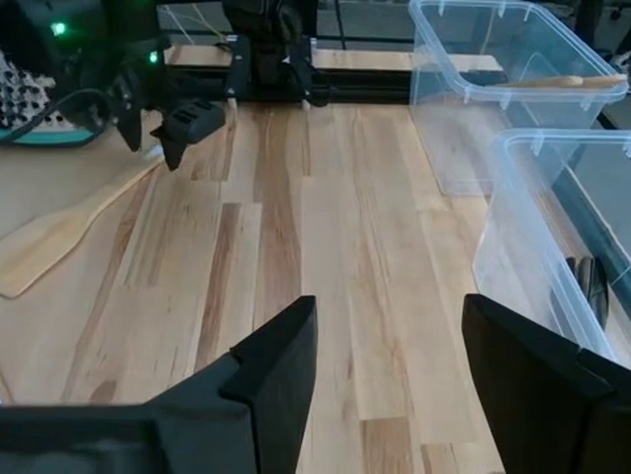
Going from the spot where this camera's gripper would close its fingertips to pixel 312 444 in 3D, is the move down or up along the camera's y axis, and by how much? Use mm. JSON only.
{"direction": "down", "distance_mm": 136}

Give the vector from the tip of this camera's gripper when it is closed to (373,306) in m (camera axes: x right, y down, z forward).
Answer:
(0.035, 0.047, 0.297)

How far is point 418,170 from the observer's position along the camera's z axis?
21.54 inches

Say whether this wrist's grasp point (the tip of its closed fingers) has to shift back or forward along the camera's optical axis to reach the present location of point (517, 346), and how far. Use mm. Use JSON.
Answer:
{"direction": "back", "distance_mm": 33}

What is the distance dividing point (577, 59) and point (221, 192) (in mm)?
437

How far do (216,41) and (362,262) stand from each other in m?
0.55

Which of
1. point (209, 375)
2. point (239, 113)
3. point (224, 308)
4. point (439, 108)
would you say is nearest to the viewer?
point (209, 375)

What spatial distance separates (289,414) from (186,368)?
31.2 centimetres

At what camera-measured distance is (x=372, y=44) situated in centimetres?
291.4

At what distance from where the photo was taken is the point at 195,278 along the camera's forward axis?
426 mm

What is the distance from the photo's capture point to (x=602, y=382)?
0.06m

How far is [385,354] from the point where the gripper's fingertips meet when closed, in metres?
0.28

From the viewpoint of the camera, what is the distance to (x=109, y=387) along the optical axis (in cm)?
35.1

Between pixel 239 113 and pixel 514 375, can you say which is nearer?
pixel 514 375

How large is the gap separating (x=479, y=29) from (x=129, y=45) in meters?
0.46

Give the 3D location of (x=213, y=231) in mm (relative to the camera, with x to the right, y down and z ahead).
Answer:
(-107, -6, 469)

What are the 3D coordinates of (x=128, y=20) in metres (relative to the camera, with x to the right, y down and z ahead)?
(-0.162, -0.189, 0.387)

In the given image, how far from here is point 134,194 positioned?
50.8 cm

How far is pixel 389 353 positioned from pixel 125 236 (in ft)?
0.97

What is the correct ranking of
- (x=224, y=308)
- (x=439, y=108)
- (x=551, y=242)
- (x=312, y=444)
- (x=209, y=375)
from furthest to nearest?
(x=439, y=108)
(x=224, y=308)
(x=312, y=444)
(x=551, y=242)
(x=209, y=375)

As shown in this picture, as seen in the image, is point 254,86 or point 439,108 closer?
point 439,108

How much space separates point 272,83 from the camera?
25.32 inches

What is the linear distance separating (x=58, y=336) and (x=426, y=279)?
0.34 meters

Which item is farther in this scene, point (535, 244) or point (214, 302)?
point (214, 302)

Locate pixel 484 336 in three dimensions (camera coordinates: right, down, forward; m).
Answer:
(0.036, 0.021, 0.089)

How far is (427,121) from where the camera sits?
533 mm

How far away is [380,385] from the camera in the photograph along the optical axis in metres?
0.35
